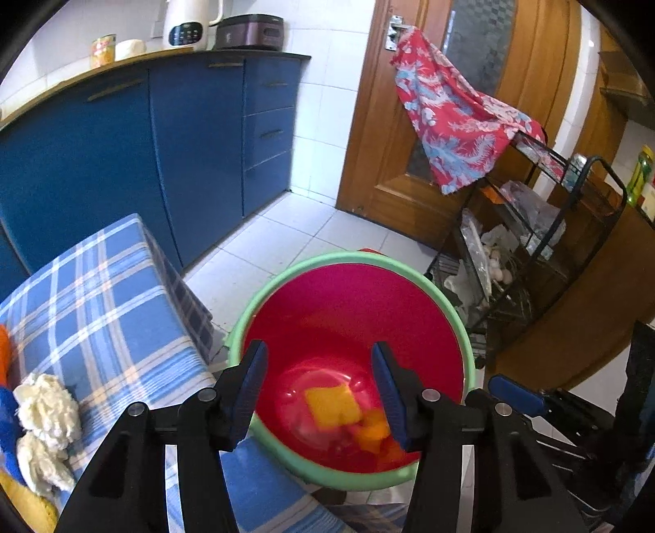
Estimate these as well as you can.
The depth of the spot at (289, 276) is 27 cm.
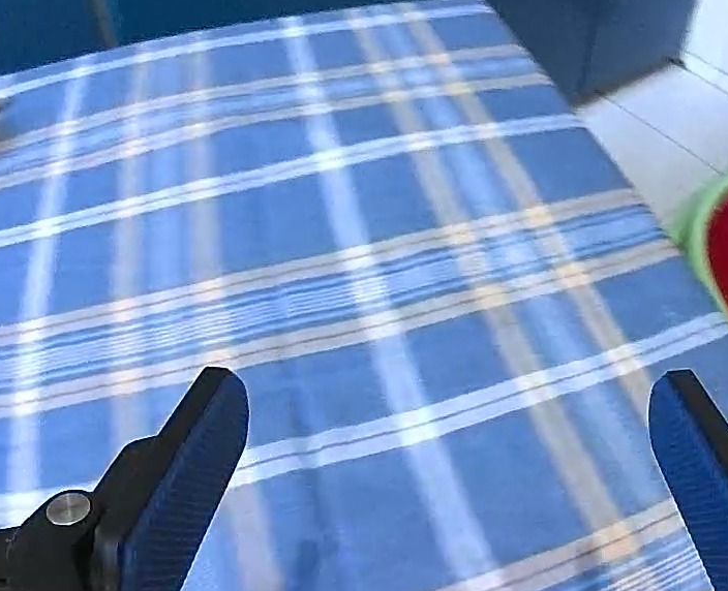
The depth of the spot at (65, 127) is 36 cm.
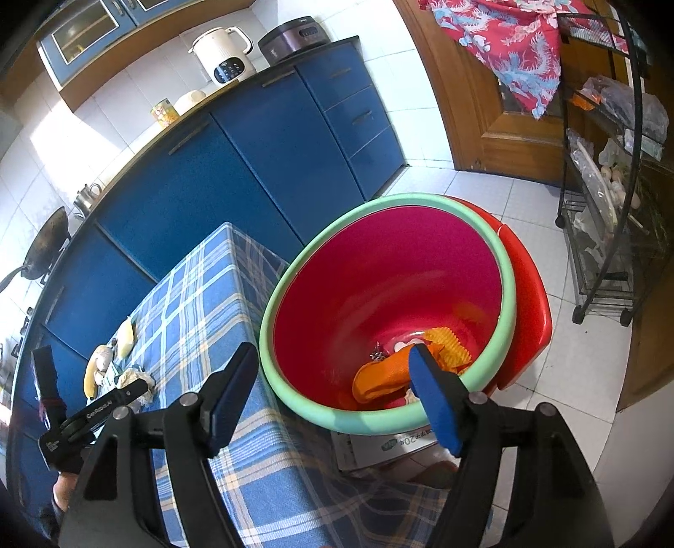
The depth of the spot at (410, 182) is 122 cm.
